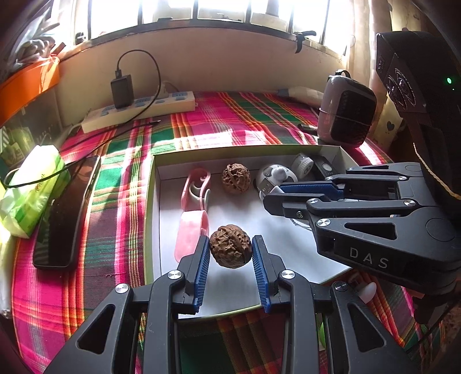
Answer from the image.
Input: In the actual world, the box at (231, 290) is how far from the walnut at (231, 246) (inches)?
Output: 1.6
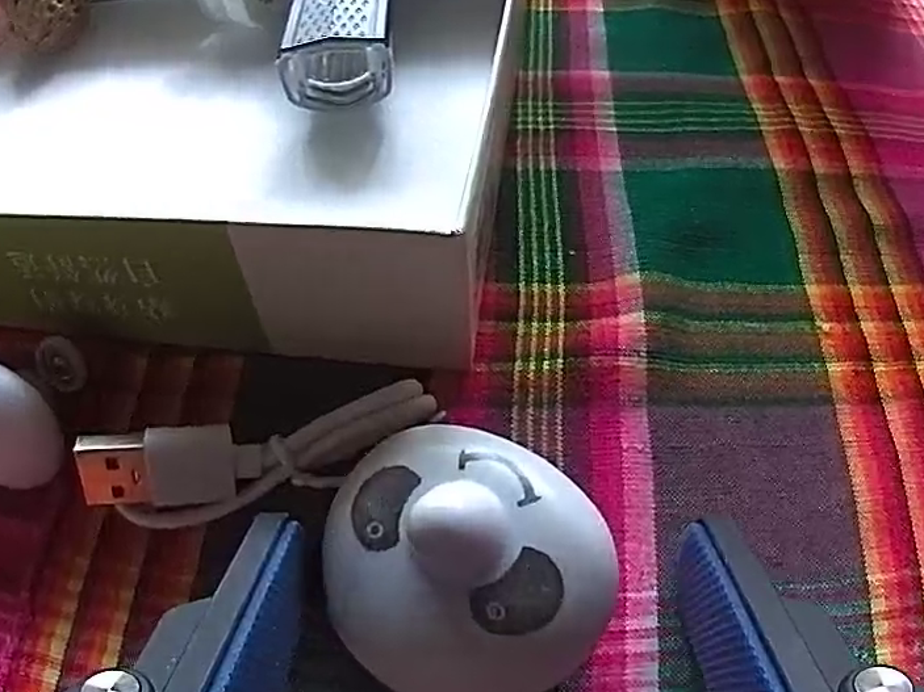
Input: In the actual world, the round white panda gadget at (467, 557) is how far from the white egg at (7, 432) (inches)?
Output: 3.2
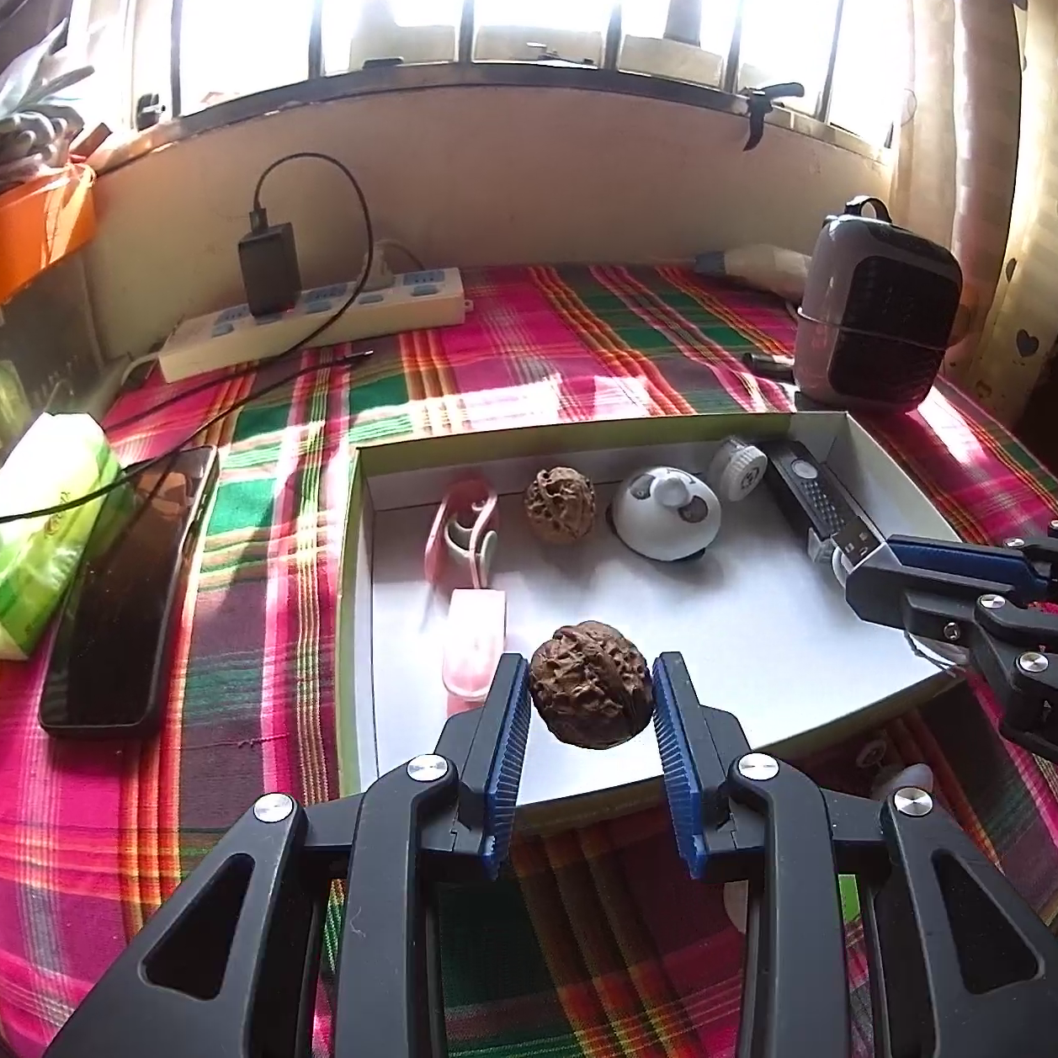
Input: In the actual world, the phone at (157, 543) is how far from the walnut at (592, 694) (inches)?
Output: 8.3
